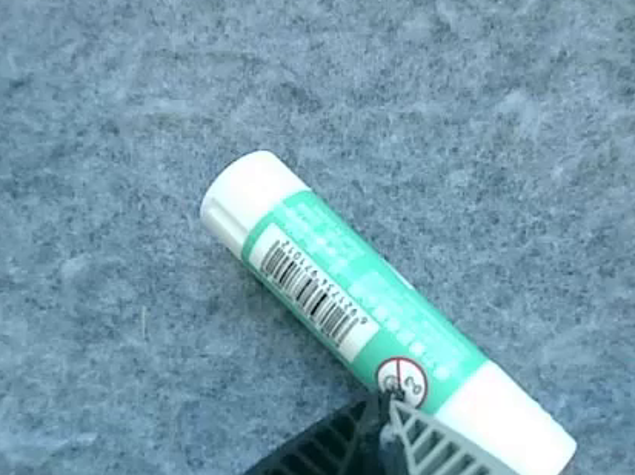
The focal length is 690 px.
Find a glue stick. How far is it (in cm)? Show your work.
Position in the image: (360, 308)
Endpoints: (349, 366), (417, 294)
Span in pixels = sqrt((417 - 349)^2 + (366 - 294)^2) = 99 px
Real span ≈ 2.1 cm
Distance from the camera = focal length * real span / span in pixels = 690 * 2.1 / 99 = 14.6 cm
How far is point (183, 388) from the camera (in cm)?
15.8
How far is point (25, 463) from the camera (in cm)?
15.8
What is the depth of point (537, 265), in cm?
15.5
